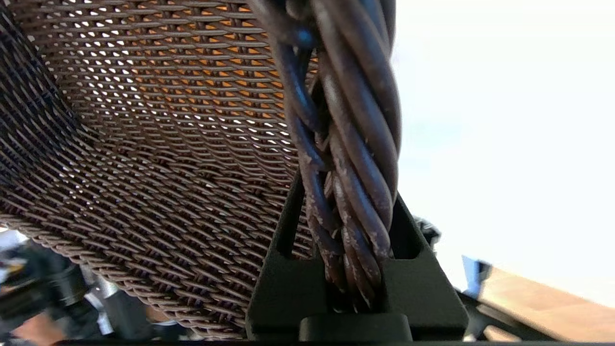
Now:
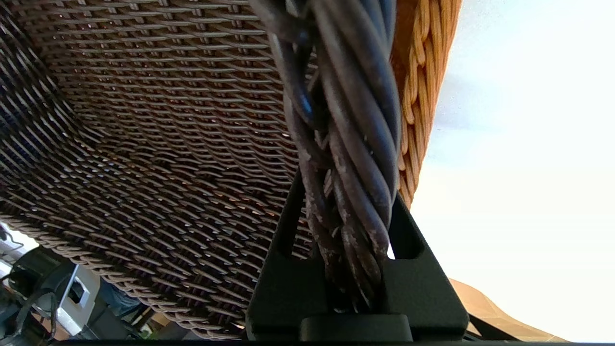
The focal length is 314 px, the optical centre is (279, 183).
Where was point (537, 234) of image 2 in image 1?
[519, 180]
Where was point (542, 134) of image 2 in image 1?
[479, 67]
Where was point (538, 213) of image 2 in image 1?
[511, 154]
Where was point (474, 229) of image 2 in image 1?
[450, 180]
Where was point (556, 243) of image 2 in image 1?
[543, 188]
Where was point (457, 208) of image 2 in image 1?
[428, 159]
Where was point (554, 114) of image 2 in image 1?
[481, 46]
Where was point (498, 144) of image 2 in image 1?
[443, 84]
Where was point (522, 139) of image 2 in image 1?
[463, 75]
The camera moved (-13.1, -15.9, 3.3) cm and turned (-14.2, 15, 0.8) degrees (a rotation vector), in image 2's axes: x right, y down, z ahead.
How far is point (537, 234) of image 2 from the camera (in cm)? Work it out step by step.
Same point in image 1: (519, 180)
Lens distortion: too large to triangulate
Depth ≈ 35.2 cm
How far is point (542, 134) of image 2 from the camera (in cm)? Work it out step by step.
Same point in image 1: (479, 67)
Lens distortion: too large to triangulate
Depth ≈ 28.8 cm
